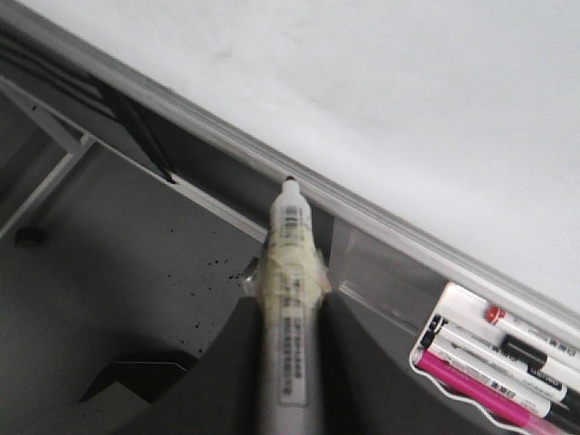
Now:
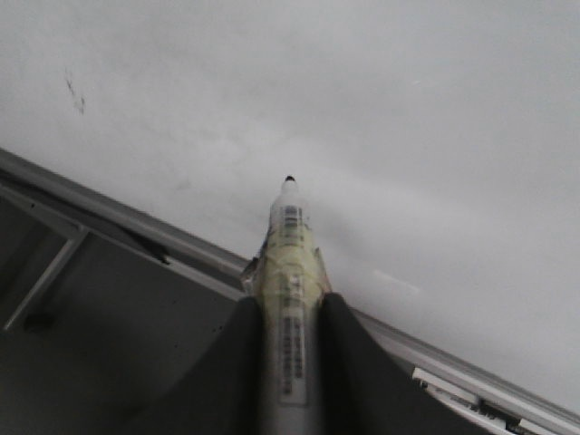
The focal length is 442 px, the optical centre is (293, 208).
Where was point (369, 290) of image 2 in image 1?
[432, 197]
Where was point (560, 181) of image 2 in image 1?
out of view
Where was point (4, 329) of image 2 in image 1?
out of view
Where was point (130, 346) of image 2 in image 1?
[124, 270]
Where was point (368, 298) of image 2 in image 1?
[428, 207]
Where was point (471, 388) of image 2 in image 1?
[533, 318]
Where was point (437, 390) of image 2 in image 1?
[462, 330]
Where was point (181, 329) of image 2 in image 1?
[177, 259]
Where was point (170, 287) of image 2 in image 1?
[169, 216]
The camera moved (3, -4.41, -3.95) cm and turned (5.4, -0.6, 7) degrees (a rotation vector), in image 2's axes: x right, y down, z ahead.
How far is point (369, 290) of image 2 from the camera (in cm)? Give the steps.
In image 1: (432, 197)
Lens distortion: small
Without the rotation = (432, 197) rotated by (-5.4, 0.6, -7) degrees = (437, 221)
Parallax in y = 221 - 290 = -69 px
Pixels from centre = 221 - 208 = 13 px
Depth = (focal length · move down - pixels from centre · move ahead) / parallax = (442 · (-4.41) - 13 · (-3.95)) / (-69) = (-1949.22 - (-51.35)) / (-69) = -1897.87 / (-69) = 27.5 cm
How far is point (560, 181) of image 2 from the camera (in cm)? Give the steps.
In image 1: out of view, so can't triangulate
Estimated depth ≈ 19.8 cm
